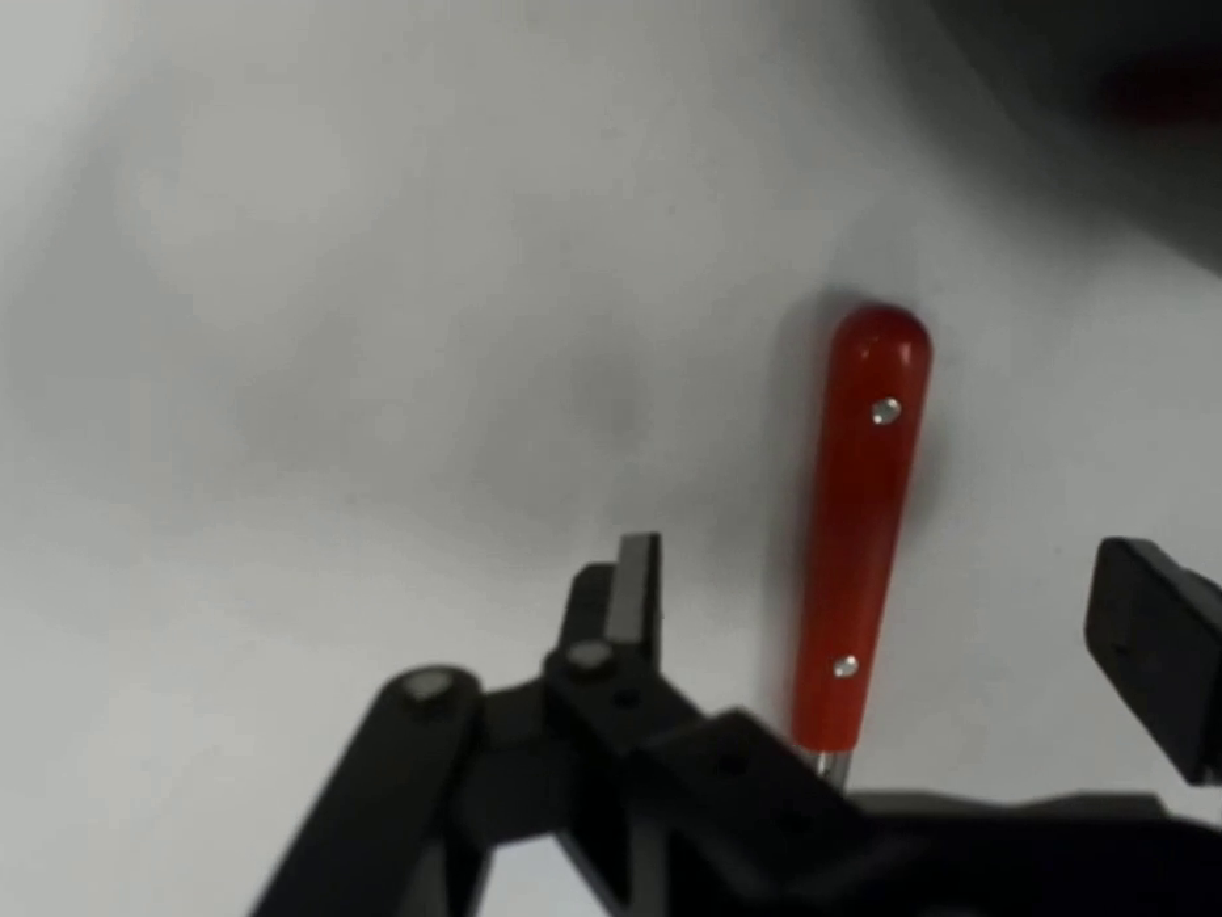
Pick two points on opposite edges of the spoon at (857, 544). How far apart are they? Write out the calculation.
Real size ≈ 1.7 cm
Opposite edges: (806, 537), (895, 550)
Size in pixels = √((895 - 806)² + (550 - 537)²) = 90 px
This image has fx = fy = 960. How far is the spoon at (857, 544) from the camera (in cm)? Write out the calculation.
Depth = focal length × real size / size in pixels = 960 × 1.7 / 90 = 18.1 cm
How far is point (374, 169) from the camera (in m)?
0.15
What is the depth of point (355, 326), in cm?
15.7
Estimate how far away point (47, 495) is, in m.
0.16
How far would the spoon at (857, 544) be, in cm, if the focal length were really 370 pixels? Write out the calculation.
Depth = focal length × real size / size in pixels = 370 × 1.7 / 90 = 7.0 cm
